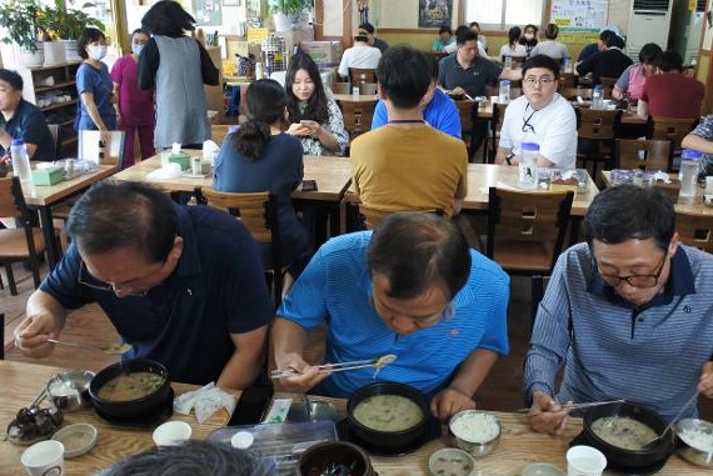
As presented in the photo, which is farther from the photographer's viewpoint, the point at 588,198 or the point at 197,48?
the point at 197,48

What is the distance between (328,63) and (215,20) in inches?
69.7

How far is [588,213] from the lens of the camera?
1.56 m

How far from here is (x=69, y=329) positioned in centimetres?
357

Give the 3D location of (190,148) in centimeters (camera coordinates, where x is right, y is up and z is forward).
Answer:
(-137, 74, 507)

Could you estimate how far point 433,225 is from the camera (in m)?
1.38

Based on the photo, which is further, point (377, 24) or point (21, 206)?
point (377, 24)

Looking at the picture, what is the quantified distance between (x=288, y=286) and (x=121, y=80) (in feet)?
10.1

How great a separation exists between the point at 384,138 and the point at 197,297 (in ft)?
4.54

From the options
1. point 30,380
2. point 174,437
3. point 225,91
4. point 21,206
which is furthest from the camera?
point 225,91

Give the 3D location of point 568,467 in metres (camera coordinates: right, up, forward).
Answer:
(0.45, -0.49, 1.28)

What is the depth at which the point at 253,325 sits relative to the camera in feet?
5.96

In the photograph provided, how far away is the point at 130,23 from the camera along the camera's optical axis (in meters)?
8.63

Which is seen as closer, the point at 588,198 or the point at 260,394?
the point at 260,394

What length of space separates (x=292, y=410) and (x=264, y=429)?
12 cm

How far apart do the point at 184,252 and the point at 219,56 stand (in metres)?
7.27

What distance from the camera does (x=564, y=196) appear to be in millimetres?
3004

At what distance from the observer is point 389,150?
2868mm

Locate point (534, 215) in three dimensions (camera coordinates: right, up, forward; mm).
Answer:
(924, 117, 3133)

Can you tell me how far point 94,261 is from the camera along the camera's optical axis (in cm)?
145

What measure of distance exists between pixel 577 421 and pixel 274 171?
2.12m

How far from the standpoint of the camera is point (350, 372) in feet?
5.86

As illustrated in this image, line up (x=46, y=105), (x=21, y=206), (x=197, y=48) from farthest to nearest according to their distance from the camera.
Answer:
(x=46, y=105)
(x=197, y=48)
(x=21, y=206)
